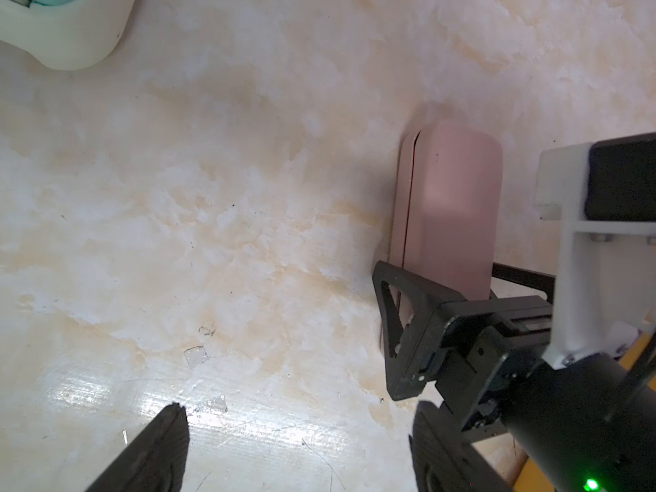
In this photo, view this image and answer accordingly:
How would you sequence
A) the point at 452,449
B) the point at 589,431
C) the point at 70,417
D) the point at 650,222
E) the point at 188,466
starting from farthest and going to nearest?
the point at 188,466 > the point at 70,417 > the point at 589,431 > the point at 650,222 > the point at 452,449

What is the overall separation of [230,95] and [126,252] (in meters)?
0.10

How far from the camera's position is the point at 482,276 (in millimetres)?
234

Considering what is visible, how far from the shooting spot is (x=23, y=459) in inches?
6.10

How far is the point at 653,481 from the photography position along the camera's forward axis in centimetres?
12.8

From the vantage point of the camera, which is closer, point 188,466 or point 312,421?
point 188,466

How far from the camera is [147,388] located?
0.18 m

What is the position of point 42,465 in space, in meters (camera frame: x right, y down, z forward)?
(-0.154, 0.111, 0.159)

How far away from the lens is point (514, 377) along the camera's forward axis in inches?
6.00

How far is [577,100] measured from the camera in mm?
307

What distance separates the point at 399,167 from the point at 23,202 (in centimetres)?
22.3

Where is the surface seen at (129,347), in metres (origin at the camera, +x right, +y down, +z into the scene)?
(-0.113, 0.054, 0.172)

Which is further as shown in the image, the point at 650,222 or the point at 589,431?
the point at 589,431

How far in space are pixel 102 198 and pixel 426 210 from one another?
0.19 m

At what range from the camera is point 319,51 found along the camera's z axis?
0.673 ft

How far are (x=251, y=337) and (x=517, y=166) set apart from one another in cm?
24.7

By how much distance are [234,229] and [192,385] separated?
3.63 inches

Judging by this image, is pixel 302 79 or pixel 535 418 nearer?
pixel 535 418

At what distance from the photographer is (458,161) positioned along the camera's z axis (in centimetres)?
21.8

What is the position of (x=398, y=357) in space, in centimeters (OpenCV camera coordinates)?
(3.6, 5.6, 17.9)

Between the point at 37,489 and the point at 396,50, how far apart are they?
0.33 m

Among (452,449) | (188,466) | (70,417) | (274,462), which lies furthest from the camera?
(274,462)

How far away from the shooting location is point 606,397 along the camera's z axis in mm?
145
